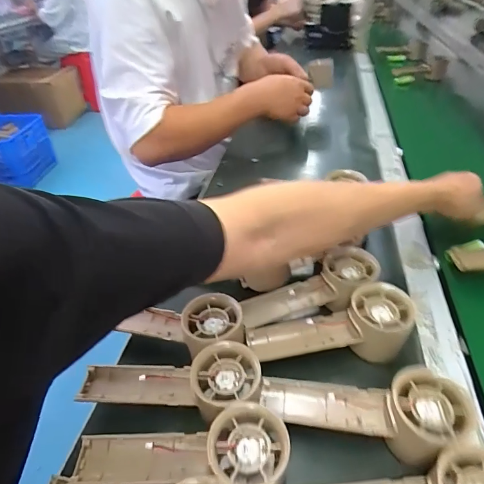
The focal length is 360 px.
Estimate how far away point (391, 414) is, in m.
0.264
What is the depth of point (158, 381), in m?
0.284
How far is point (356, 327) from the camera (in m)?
0.330
